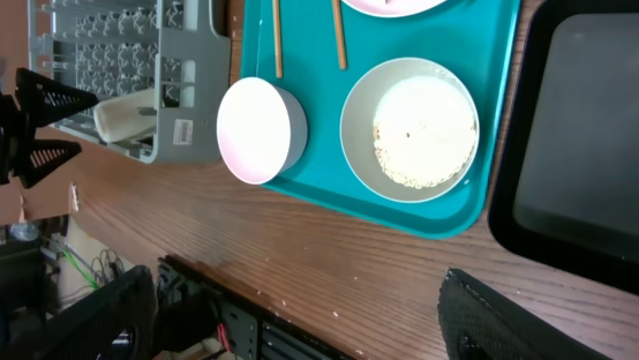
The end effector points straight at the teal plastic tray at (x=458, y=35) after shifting 14 centimeters right and 3 centimeters up.
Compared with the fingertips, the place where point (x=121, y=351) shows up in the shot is lower.
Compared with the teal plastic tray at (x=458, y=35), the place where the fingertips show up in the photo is lower.
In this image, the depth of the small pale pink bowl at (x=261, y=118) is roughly 45 centimeters.
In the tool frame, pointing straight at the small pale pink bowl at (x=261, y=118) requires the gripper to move down.
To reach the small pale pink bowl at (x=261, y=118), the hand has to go left.
